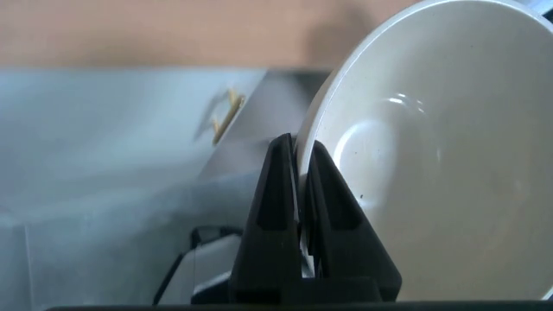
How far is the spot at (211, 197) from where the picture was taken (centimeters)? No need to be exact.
The spot at (211, 197) sits about 101 cm away.
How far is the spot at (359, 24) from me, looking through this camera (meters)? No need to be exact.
Close to 0.43 m.
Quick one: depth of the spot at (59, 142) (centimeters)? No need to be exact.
About 37 cm from the camera.
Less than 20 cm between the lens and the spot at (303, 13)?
No.
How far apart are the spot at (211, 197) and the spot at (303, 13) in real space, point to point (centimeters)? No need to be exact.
Around 76 cm, point to point.
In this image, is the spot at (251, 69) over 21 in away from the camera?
No.
